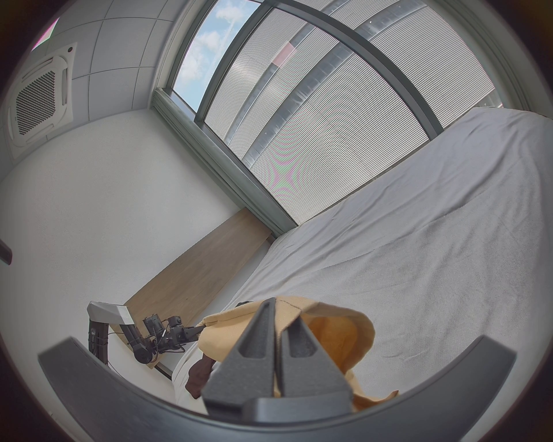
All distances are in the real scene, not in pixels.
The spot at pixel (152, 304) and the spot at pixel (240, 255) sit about 76.1 centimetres from each other.
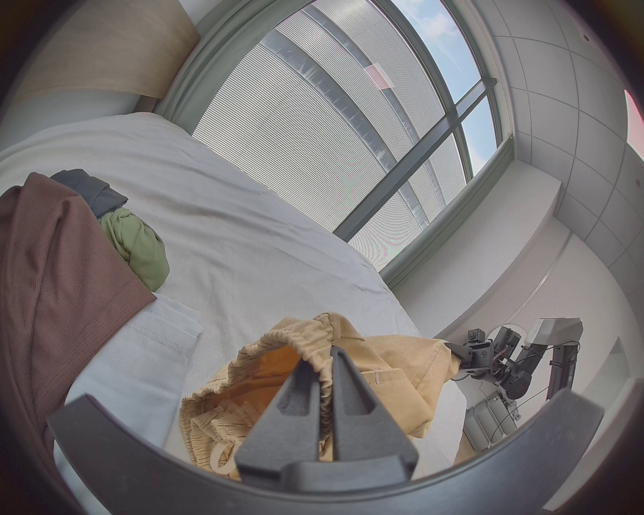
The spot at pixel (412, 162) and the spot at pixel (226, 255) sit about 156.8 centimetres from each other.
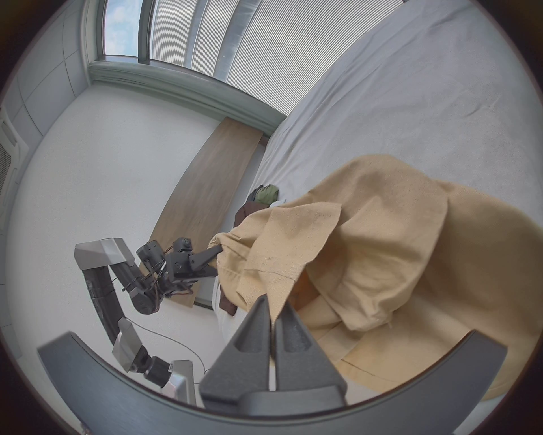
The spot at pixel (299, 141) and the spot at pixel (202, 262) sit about 49.4 centimetres from each other.
